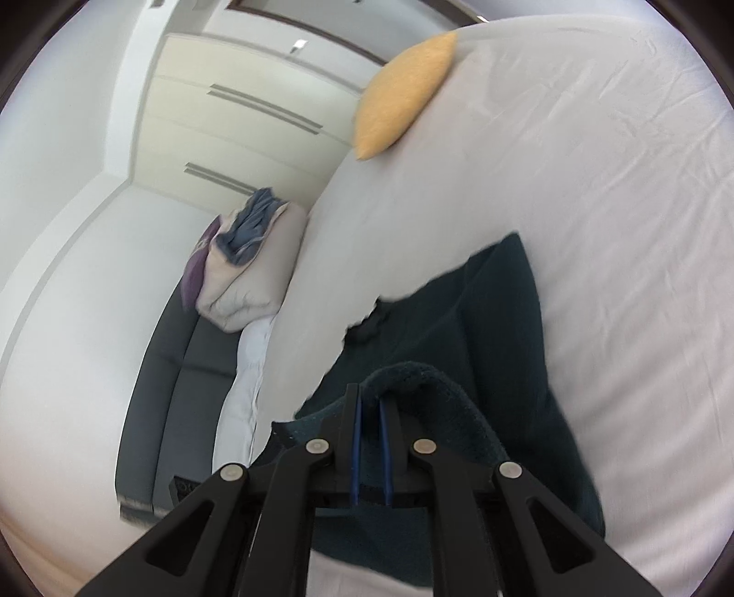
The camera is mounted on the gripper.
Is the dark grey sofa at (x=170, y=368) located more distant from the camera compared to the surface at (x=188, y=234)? no
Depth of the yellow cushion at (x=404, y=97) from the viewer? It's about 51.3 cm away.
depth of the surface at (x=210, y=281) 120.8 cm, roughly.
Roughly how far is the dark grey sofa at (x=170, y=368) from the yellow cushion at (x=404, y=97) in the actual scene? Roughly 168.0 cm in a straight line.
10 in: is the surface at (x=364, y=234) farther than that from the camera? yes
